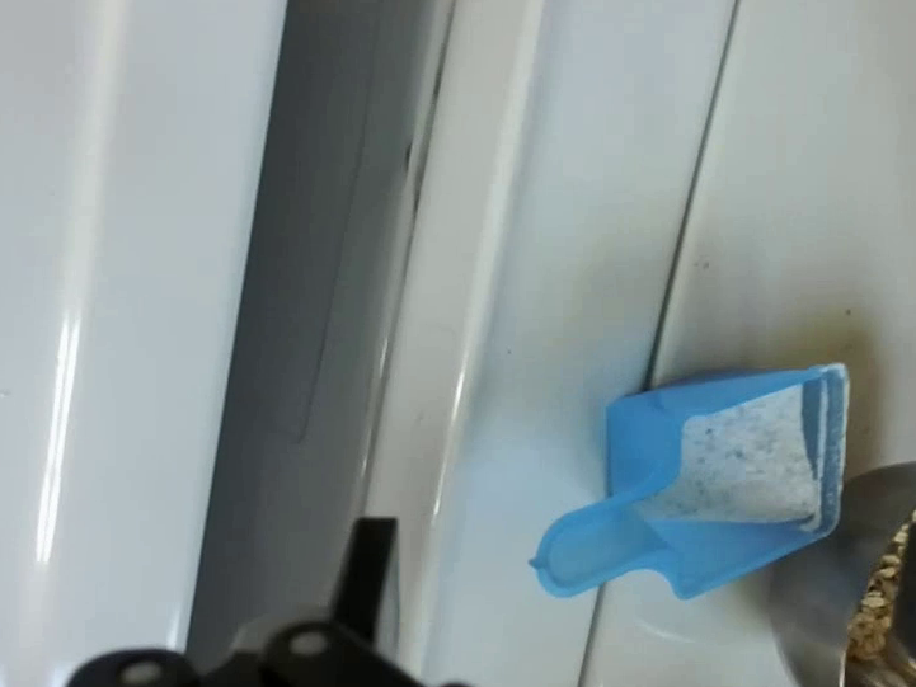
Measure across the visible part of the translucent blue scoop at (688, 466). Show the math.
Real span ≈ 6.6 cm
Edge pixels: (681, 382), (700, 592)
Span in pixels = sqrt((700 - 681)^2 + (592 - 382)^2) = 211 px
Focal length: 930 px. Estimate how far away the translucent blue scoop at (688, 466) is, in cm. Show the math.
Depth = focal length * real span / span in pixels = 930 * 6.6 / 211 = 29.1 cm
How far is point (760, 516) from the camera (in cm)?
31.3
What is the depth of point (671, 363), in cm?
32.0
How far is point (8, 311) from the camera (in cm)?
19.9
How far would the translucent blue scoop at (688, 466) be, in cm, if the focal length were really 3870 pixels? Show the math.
Depth = focal length * real span / span in pixels = 3870 * 6.6 / 211 = 121.1 cm
